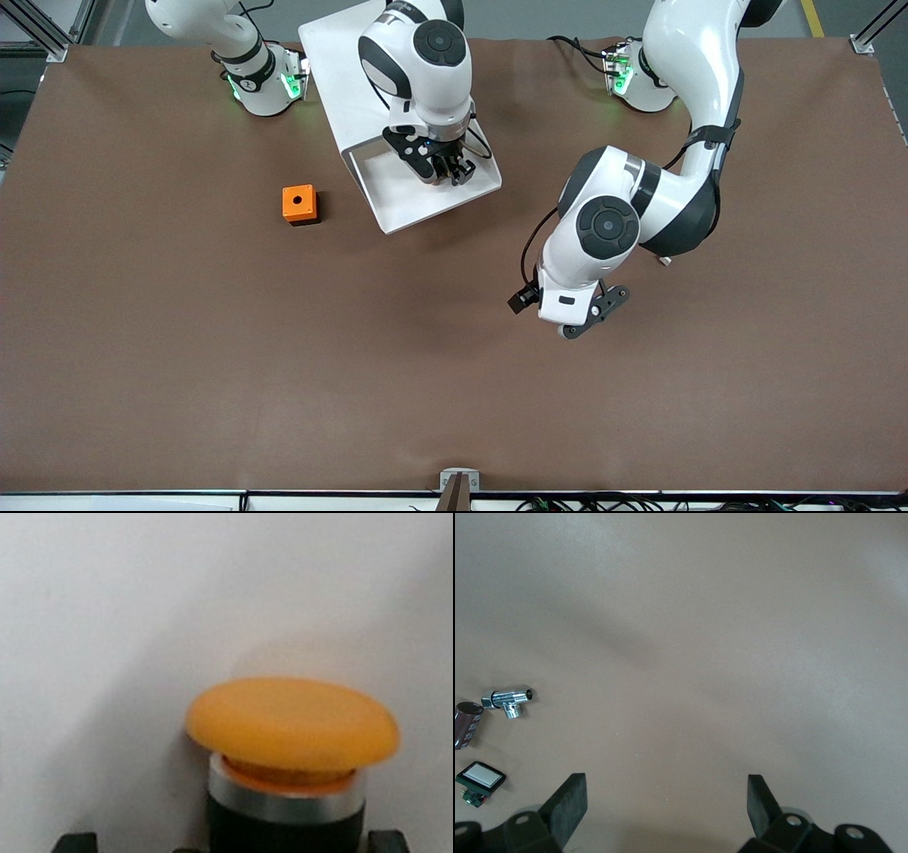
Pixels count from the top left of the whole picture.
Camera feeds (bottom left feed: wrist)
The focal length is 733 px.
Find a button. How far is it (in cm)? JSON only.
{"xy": [291, 723], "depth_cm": 12.3}
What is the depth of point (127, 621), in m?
0.147
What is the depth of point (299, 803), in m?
0.121
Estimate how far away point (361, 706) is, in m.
0.131
